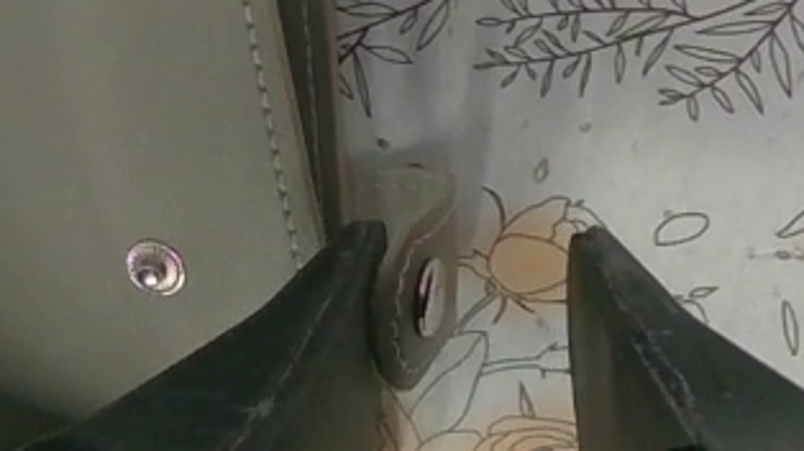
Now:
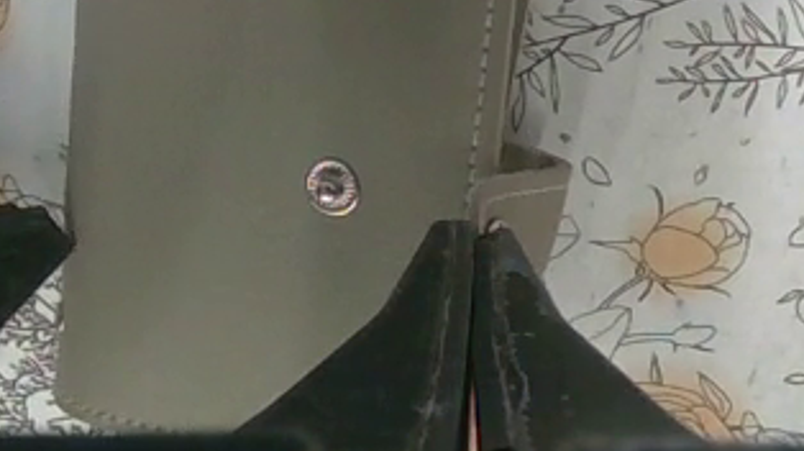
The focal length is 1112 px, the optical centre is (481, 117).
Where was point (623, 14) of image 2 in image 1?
out of view
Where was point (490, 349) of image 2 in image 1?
on the gripper
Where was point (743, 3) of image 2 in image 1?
out of view
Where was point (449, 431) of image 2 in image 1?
on the gripper
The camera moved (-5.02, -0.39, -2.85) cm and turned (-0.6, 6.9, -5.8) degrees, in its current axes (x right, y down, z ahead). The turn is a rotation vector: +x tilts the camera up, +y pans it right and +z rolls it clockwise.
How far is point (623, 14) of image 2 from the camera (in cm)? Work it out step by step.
Match in image 1: out of view, so can't triangulate
Depth ≈ 19.0 cm
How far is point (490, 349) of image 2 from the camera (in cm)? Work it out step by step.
Match in image 1: it moves with the camera, so can't triangulate
Depth ≈ 9.9 cm
